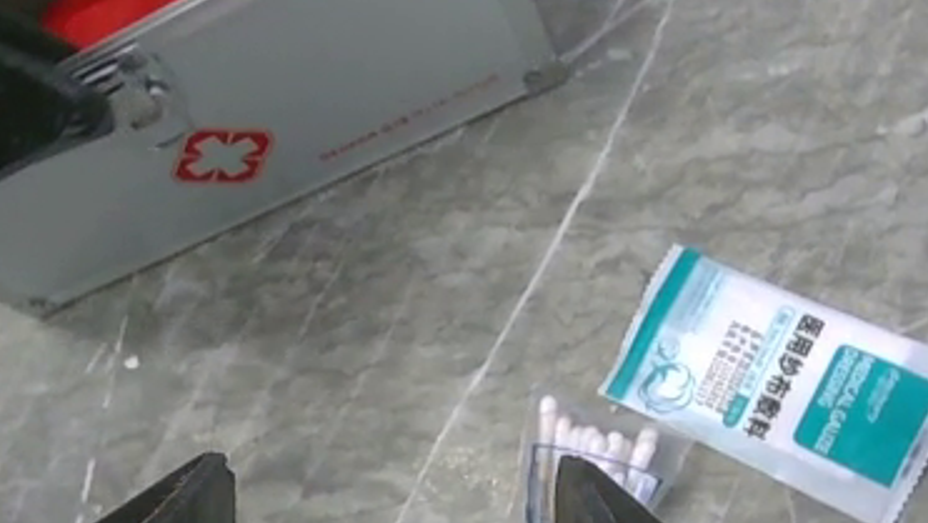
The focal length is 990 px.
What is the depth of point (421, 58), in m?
0.34
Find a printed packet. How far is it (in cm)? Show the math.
Position in the image: (811, 394)
Opposite edges: (748, 461), (823, 305)
Size in the image = sqrt((823 - 748)**2 + (461 - 305)**2) = 173 px
Real size ~ 5.6 cm
Distance = focal length * real size / size in the image = 990 * 5.6 / 173 = 32.0 cm
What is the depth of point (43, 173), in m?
0.34
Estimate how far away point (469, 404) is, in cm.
35.3
